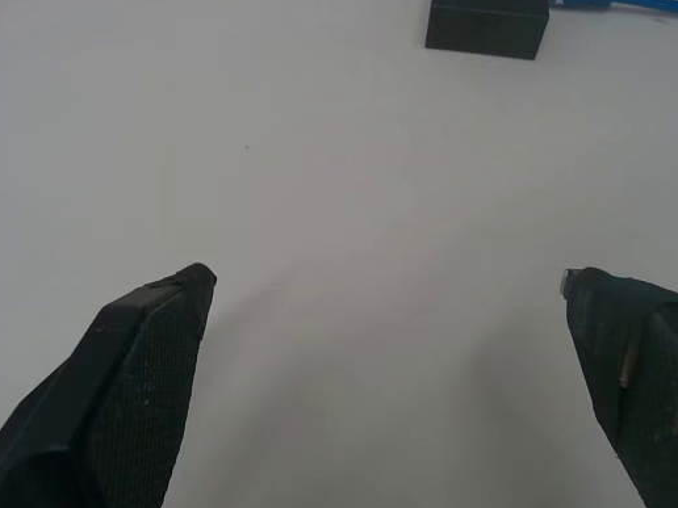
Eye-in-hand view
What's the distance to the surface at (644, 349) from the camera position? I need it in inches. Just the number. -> 2.8
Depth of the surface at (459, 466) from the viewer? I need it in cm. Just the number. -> 11.6
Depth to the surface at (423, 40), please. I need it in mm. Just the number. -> 208
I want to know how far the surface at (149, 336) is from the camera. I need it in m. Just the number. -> 0.072
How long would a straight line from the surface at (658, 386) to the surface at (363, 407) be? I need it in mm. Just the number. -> 71
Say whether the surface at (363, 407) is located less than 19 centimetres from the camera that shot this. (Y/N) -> Y
